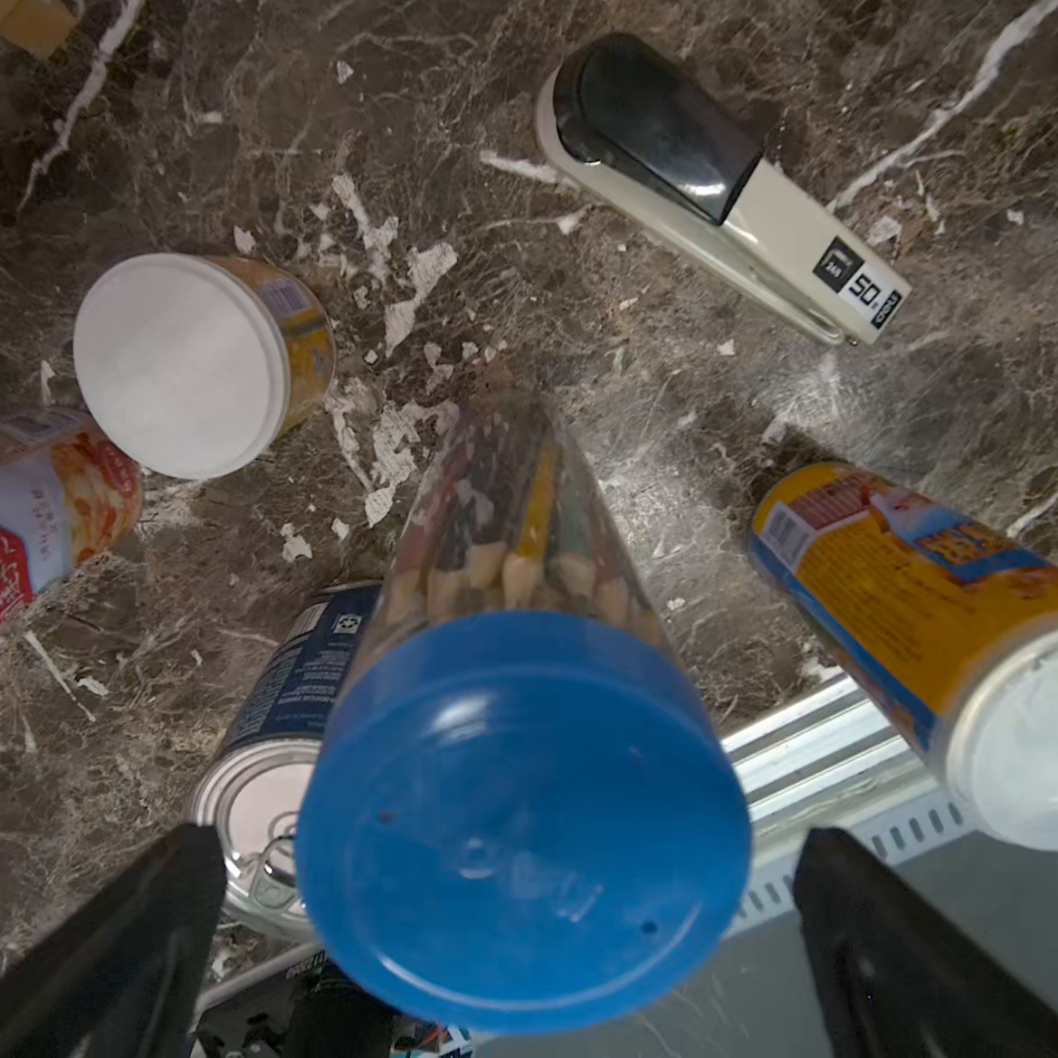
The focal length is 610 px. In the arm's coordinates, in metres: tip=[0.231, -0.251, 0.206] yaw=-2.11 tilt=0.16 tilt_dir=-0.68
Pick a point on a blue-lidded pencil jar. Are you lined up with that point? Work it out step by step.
Blue-lidded pencil jar: at (524, 825)
Spot straight below the gripper: (509, 858)
Error right in the image: about 0.002 m
Error up in the image: about 0.016 m
Image right, in the arm's axes = (cos(yaw), sin(yaw)) = (cos(-2.11), sin(-2.11)) = (-0.513, -0.858)
Image up, in the arm's axes = (-sin(yaw), cos(yaw)) = (0.858, -0.513)
Move = error right * image right + error up * image up = 0.002 * (-0.513, -0.858) + 0.016 * (0.858, -0.513) = (0.013, -0.010) m
Goal = tip + move = (0.231, -0.251) + (0.013, -0.010) = (0.244, -0.261) m
Distance to move = sqrt(0.013^2 + (-0.010)^2) = 0.016 m
Lined up (within 0.02 m)? 0.016 < 0.02, so yes
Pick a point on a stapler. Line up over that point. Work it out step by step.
Stapler: at (639, 136)
Spot straight below the gripper: (509, 858)
Error right in the image: about 0.045 m
Error up in the image: about 0.124 m
Image right, in the arm's axes = (cos(yaw), sin(yaw)) = (cos(-2.11), sin(-2.11)) = (-0.513, -0.858)
Image up, in the arm's axes = (-sin(yaw), cos(yaw)) = (0.858, -0.513)
Move = error right * image right + error up * image up = 0.045 * (-0.513, -0.858) + 0.124 * (0.858, -0.513) = (0.083, -0.102) m
Goal = tip + move = (0.231, -0.251) + (0.083, -0.102) = (0.314, -0.353) m
Distance to move = sqrt(0.083^2 + (-0.102)^2) = 0.132 m
Lined up to begin with (within 0.02 m)? 0.132 >= 0.02, so no
